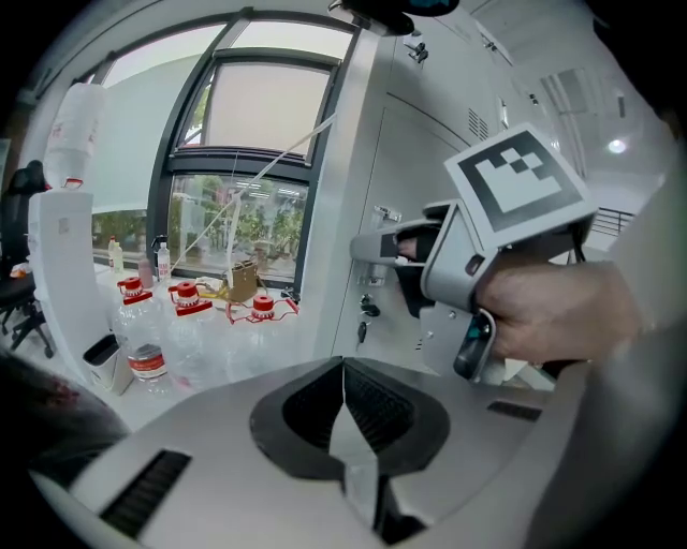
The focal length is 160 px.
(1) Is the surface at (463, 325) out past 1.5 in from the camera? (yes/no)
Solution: yes
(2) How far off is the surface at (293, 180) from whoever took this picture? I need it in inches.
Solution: around 30.6 in
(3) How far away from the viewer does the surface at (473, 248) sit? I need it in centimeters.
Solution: around 7.0 cm
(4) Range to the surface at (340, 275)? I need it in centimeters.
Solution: around 20.8 cm
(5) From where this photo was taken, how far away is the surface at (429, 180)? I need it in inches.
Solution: around 7.9 in
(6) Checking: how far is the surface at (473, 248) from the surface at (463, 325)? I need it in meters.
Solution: around 0.047 m
